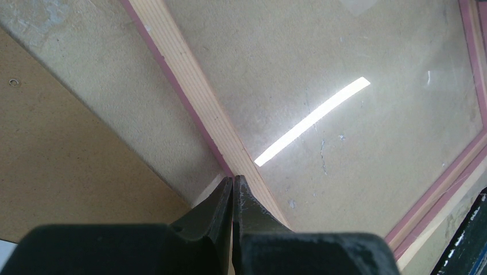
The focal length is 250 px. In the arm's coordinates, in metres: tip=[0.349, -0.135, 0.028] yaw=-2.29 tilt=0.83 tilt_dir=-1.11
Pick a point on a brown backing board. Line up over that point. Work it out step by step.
Brown backing board: at (76, 180)
Spot straight below the gripper: (224, 174)
Offset right in the image: about -0.083 m
Offset up in the image: about 0.005 m, ignoring height (the point only appears below the landing spot because of the viewpoint)
Image right, in the arm's axes = (cos(yaw), sin(yaw)) = (cos(-2.29), sin(-2.29)) = (-0.659, -0.752)
Image up, in the arm's axes = (-sin(yaw), cos(yaw)) = (0.752, -0.659)
Move = offset right * image right + offset up * image up = -0.083 * (-0.659, -0.752) + 0.005 * (0.752, -0.659) = (0.058, 0.059) m
Goal = tip + move = (0.349, -0.135) + (0.058, 0.059) = (0.407, -0.076) m
Distance to move = sqrt(0.058^2 + 0.059^2) = 0.083 m
Lined up already (within 0.02 m)? 0.083 >= 0.02, so no
